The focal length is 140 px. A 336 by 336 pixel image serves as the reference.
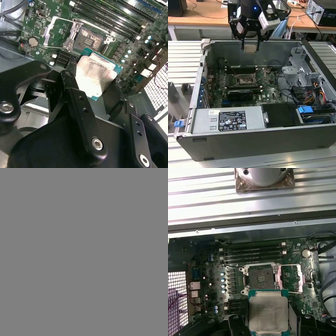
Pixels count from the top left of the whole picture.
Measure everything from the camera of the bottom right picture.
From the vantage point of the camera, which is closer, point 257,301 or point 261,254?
point 257,301

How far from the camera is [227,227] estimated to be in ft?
0.645

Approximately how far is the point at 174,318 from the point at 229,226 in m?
0.205

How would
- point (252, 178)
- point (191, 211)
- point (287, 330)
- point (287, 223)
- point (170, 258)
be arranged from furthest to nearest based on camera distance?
1. point (191, 211)
2. point (252, 178)
3. point (170, 258)
4. point (287, 223)
5. point (287, 330)

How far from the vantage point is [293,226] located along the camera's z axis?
0.192 meters

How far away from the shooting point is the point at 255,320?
0.152 m

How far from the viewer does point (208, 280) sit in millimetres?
341

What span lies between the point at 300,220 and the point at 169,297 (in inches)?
10.06

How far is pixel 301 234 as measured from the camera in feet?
0.997

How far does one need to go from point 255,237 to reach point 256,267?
7.8 centimetres

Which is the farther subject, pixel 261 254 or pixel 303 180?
pixel 303 180

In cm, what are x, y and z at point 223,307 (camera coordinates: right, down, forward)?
(-6.7, 13.3, 33.1)

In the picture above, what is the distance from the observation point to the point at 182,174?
39.0cm

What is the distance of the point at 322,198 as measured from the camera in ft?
1.169

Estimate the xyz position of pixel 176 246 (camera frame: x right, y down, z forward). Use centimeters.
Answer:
(-12.8, -0.9, 24.1)

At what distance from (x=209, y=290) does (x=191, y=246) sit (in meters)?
0.116

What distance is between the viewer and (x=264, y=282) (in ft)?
1.077

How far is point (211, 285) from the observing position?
0.339 meters

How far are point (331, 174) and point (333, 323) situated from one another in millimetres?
406

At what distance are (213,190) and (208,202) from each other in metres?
0.034

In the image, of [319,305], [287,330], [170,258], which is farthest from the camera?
[319,305]

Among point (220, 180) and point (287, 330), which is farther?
point (220, 180)

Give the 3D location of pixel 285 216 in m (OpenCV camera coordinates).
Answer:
(0.047, -0.049, 0.192)
